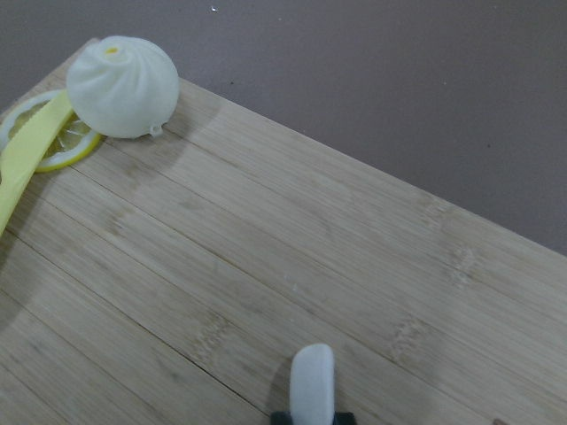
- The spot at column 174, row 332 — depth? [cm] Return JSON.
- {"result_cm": 18.1}
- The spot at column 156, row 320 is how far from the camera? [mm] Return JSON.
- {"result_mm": 184}
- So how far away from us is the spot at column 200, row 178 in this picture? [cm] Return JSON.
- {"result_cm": 22.0}
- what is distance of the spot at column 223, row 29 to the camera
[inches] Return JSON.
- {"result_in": 11.9}
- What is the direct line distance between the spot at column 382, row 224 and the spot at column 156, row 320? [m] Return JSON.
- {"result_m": 0.116}
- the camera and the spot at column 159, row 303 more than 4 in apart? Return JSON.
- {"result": true}
